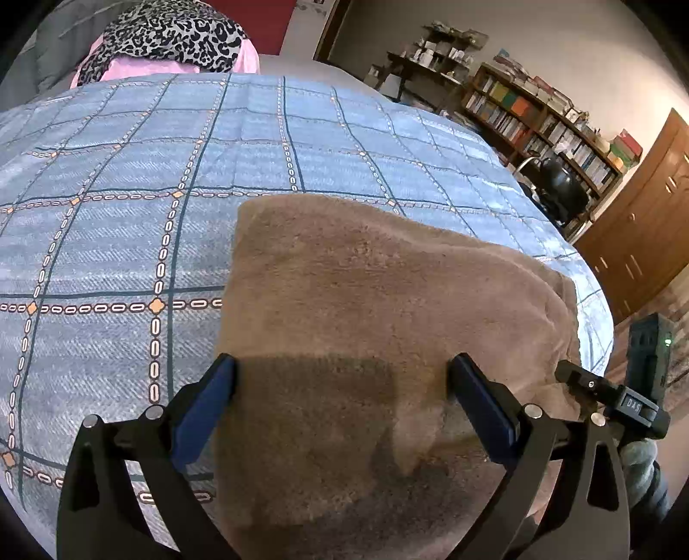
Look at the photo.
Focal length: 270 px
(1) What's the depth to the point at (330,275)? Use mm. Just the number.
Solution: 133
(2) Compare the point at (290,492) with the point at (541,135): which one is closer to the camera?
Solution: point at (290,492)
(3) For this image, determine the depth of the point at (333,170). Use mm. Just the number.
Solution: 337
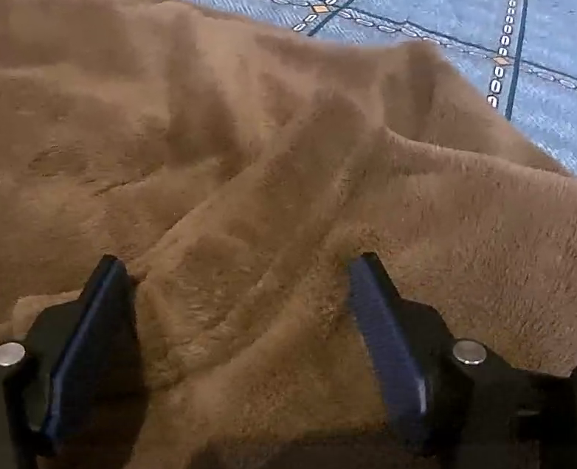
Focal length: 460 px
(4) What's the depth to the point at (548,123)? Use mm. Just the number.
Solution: 224
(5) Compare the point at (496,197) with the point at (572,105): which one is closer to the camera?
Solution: point at (496,197)
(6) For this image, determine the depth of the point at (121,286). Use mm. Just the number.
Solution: 110
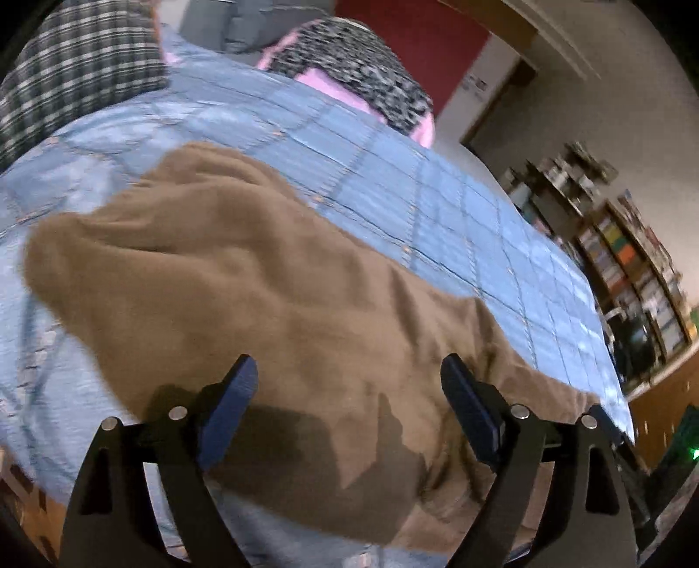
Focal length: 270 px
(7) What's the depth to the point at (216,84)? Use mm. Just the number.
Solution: 408
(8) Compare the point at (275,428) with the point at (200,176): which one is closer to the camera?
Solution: point at (275,428)
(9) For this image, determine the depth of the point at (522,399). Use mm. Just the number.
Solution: 196
